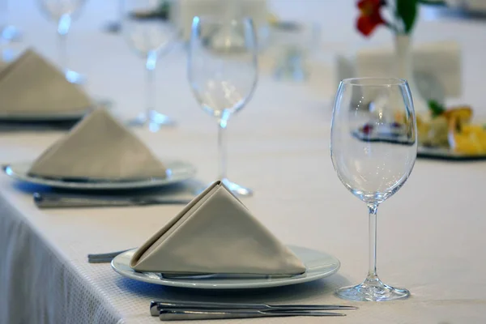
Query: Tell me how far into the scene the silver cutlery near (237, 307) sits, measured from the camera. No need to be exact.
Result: Approximately 1.3 m.
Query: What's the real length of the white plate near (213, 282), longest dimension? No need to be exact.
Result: 0.2 m end to end.
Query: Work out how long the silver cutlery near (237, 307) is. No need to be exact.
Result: Approximately 0.2 m.
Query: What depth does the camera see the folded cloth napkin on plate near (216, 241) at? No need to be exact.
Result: 1.3 m from the camera.
